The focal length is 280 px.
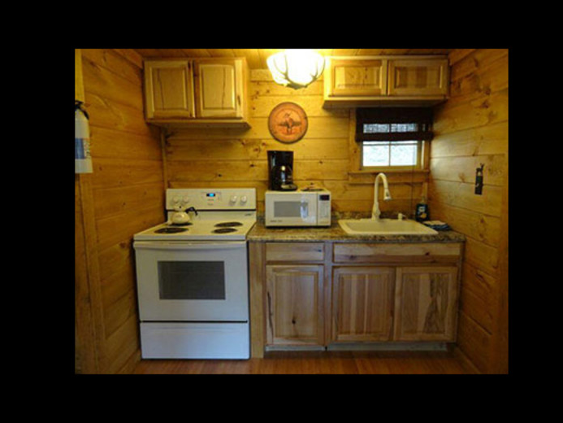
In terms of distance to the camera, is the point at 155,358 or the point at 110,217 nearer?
the point at 110,217

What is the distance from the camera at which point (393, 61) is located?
196cm

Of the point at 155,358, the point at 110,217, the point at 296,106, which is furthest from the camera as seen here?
the point at 296,106

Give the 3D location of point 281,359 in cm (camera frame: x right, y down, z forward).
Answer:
(0, 103, 195)

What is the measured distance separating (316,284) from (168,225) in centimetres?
121

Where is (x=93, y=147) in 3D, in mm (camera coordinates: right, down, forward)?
(-995, -338, 1512)

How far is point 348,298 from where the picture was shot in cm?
188

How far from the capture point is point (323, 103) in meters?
2.23

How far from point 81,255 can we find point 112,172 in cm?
51

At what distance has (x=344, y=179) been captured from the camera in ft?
7.80

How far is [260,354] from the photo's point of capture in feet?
6.37

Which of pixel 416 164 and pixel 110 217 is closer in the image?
pixel 110 217

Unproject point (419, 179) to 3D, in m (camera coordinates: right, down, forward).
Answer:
(1.18, -0.27, 2.33)

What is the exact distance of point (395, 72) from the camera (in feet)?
6.48

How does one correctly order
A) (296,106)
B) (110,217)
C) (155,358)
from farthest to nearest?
(296,106), (155,358), (110,217)

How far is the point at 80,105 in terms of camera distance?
1.33 metres

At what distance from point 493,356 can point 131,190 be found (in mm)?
2411

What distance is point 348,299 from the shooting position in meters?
1.88

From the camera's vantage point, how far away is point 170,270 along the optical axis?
1.87 meters

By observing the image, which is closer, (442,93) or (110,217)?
(110,217)

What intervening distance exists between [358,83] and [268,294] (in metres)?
1.63

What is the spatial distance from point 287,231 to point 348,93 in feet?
3.60

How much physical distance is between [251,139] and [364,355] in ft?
6.20
